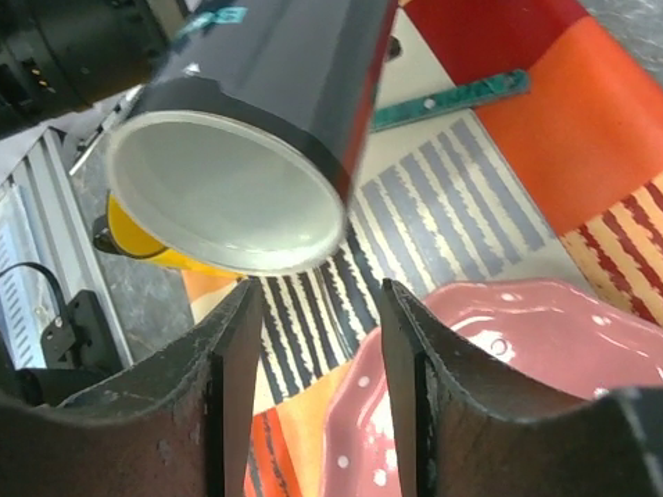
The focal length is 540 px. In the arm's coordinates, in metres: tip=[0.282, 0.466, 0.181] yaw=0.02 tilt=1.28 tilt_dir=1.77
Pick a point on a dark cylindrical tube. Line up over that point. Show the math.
Dark cylindrical tube: at (230, 118)
Going straight down, the gripper lands at: (484, 351)
Offset right in the image ~ 0.003 m
Offset up in the image ~ 0.031 m
Image right, in the arm's axes = (cos(yaw), sin(yaw)) = (cos(0.02), sin(0.02)) = (1.000, 0.020)
Image up, in the arm's axes = (-sin(yaw), cos(yaw)) = (-0.020, 1.000)
Move = offset right * image right + offset up * image up = 0.003 * (1.000, 0.020) + 0.031 * (-0.020, 1.000) = (0.002, 0.031) m
Goal = tip + move = (0.282, 0.466) + (0.002, 0.031) = (0.284, 0.497) m
Length of the move = sqrt(0.002**2 + 0.031**2) = 0.031 m
Already lined up (within 0.02 m)? 0.031 >= 0.02, so no
